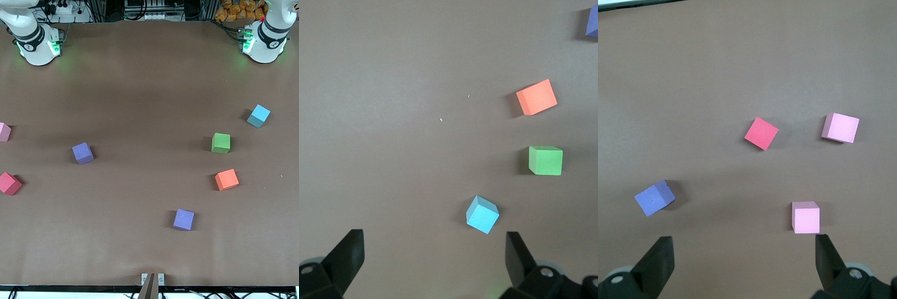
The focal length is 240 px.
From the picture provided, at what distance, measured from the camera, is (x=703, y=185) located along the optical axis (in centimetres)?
64.0

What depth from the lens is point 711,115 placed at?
62.7 centimetres

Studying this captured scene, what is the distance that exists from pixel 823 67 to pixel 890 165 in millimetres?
312

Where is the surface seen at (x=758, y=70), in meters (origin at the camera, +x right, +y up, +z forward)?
(0.028, 0.200, 0.612)

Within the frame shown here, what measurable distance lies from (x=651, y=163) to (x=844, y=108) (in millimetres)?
522

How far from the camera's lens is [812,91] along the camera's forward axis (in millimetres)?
609

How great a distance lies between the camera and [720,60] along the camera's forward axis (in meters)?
0.616

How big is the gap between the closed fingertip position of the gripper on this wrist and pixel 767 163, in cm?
46.8

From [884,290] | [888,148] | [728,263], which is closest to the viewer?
[884,290]

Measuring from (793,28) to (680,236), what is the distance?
61.7cm

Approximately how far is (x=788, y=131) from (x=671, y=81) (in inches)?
12.90

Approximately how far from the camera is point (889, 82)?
0.594 metres

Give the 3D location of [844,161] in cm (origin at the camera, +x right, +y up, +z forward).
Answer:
(25.4, -3.2, 61.6)

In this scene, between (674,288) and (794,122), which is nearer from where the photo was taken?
(794,122)

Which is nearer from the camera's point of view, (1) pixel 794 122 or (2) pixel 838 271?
(2) pixel 838 271

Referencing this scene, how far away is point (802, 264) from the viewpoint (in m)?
0.640

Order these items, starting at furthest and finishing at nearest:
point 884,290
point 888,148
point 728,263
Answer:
point 728,263, point 888,148, point 884,290

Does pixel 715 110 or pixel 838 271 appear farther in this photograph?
pixel 715 110

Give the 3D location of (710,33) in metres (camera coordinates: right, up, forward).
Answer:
(-0.093, 0.293, 0.612)

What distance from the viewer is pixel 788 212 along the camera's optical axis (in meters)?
0.633

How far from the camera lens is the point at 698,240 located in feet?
2.138

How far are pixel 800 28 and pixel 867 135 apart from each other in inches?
12.73

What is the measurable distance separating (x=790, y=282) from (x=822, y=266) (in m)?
0.598

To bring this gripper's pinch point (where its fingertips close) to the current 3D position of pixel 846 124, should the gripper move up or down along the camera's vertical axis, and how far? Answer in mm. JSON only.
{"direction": "up", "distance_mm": 119}

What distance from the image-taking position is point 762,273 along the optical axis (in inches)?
25.52

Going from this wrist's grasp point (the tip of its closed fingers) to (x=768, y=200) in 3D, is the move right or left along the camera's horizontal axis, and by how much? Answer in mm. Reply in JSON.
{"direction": "right", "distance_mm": 57}

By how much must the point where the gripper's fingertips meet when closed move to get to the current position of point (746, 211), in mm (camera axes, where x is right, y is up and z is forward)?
(-1, -104, 475)
